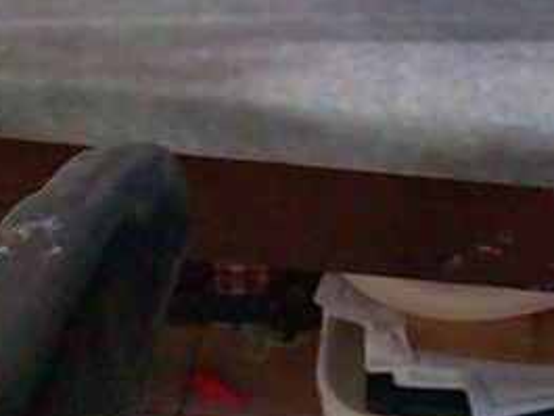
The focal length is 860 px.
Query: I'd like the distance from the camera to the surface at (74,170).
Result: ~9.0 cm
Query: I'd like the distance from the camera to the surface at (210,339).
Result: ~91.5 cm
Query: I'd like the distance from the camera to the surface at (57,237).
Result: ~7.5 cm
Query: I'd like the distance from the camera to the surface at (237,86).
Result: ~16.5 cm
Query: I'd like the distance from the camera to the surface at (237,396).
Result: ~88.3 cm
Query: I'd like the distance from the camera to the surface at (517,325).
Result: ~63.5 cm
